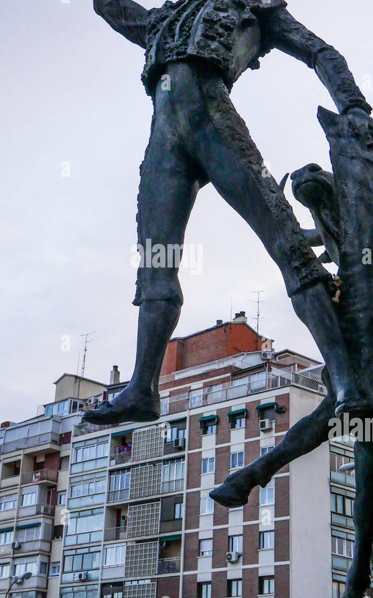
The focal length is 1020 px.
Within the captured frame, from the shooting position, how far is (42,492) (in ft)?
223

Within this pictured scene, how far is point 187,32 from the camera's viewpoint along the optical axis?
4949 mm

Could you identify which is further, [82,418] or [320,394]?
[320,394]

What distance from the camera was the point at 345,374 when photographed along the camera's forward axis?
407cm

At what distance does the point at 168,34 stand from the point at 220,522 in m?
51.8

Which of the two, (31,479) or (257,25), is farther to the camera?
(31,479)

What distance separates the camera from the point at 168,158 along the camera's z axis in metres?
4.84

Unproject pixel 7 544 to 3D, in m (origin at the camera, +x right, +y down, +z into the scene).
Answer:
(-11.82, 16.27, 67.58)

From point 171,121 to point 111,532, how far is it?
58057 mm

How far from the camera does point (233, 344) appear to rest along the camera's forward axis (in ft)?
220

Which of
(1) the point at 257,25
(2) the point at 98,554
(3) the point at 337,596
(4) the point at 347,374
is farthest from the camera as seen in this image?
(2) the point at 98,554

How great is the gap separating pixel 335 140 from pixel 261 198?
1.44 ft

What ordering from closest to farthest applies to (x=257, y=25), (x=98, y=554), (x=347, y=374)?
(x=347, y=374) → (x=257, y=25) → (x=98, y=554)

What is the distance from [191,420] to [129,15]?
54.9 meters

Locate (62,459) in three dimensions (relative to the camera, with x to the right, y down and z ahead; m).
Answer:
(-8.38, 10.85, 69.16)

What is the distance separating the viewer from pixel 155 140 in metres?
4.93

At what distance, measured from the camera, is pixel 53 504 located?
222 ft

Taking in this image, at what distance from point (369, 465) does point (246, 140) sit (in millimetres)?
1565

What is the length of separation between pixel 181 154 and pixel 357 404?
5.15 feet

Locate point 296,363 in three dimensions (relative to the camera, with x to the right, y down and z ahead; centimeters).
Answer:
(683, 399, 6341)

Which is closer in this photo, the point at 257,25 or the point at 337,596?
the point at 257,25

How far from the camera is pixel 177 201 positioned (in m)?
4.81

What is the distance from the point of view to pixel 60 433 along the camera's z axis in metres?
70.1
